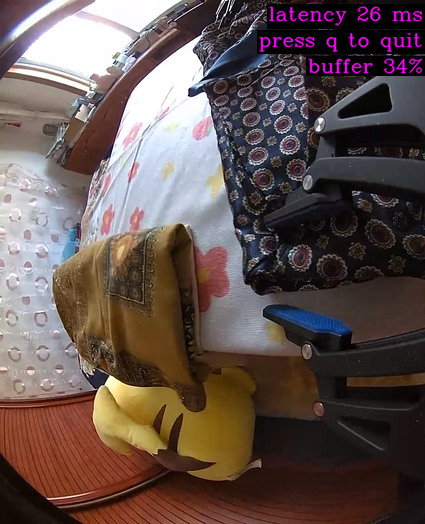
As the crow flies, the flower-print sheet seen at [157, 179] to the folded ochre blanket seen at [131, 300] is 13.8 cm.
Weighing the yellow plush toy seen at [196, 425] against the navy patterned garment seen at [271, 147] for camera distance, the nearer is the navy patterned garment.
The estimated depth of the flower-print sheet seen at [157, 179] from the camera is 20.9 cm.
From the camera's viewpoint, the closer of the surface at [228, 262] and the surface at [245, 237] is the surface at [245, 237].
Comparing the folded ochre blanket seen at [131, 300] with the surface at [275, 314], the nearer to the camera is the surface at [275, 314].
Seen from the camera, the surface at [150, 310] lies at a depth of 15.2 cm.
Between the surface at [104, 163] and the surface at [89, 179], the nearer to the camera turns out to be the surface at [104, 163].
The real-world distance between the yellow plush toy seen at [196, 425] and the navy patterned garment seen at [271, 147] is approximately 39.1 cm.
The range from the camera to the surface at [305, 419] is 30.6 cm.
